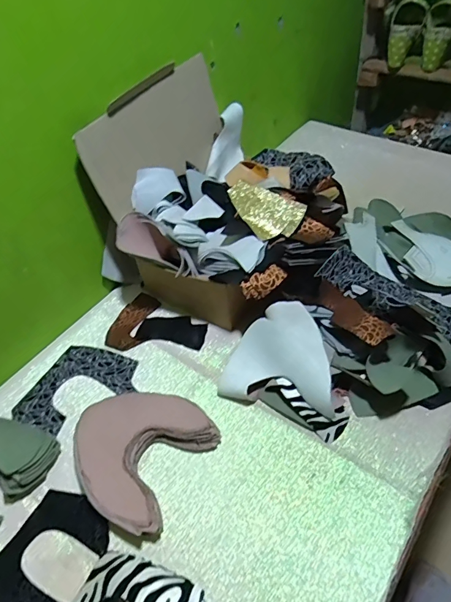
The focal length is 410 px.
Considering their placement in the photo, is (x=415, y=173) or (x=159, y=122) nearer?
(x=159, y=122)

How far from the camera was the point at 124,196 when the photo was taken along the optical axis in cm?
66.4

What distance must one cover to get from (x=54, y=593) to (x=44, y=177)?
1.701 ft

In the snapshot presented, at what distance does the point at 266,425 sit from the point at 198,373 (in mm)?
136

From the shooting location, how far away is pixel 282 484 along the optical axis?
1.750 feet

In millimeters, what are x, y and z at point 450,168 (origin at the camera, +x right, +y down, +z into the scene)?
(476, -280, 872)

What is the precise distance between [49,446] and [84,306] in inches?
9.74

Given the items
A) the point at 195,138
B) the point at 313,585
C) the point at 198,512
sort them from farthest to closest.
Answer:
the point at 195,138 → the point at 198,512 → the point at 313,585

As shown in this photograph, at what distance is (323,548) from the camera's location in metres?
0.483

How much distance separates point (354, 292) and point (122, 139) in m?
0.435

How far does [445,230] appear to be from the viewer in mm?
754

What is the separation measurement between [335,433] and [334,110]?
1.232m

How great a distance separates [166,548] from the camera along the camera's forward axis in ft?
1.618

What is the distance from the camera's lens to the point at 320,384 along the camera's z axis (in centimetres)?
56.6

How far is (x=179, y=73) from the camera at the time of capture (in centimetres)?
70.7

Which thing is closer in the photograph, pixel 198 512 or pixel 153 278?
pixel 198 512

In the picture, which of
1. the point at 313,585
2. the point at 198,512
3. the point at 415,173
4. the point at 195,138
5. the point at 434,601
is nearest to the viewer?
the point at 313,585

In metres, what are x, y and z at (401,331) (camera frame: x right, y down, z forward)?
(0.255, 0.045, 0.597)

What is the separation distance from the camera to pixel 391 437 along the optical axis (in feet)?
1.815

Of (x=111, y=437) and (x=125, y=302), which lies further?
(x=125, y=302)

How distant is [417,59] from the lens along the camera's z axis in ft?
3.626

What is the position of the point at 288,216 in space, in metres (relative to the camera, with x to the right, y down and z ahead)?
(0.095, -0.128, 0.627)

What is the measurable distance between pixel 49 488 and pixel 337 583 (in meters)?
0.376
